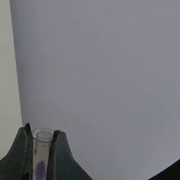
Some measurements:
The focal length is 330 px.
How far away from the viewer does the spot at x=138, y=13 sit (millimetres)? approx. 768 mm
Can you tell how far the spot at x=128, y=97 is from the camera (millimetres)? approx. 766 mm
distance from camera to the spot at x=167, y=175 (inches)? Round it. approx. 8 in
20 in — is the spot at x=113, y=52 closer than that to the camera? no
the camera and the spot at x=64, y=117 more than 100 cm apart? no
